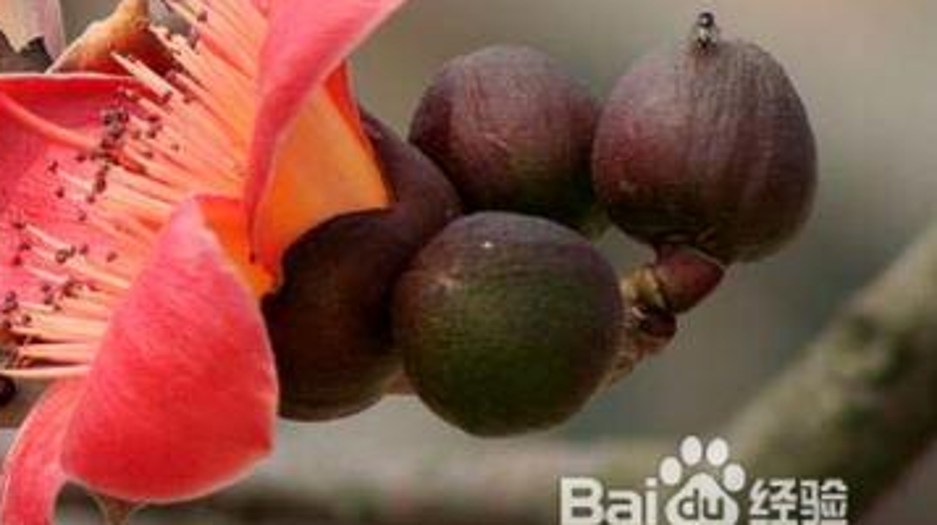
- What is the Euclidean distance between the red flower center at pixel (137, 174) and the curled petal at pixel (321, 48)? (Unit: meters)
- Approximately 0.051 m.
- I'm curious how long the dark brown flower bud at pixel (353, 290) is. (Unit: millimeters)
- 35 mm or so.
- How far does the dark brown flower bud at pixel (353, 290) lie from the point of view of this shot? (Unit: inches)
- 18.2 in, roughly.
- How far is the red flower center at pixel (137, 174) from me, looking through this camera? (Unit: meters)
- Estimated at 0.483 m.
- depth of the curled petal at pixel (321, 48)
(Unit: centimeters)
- Its depth is about 43.9 cm.
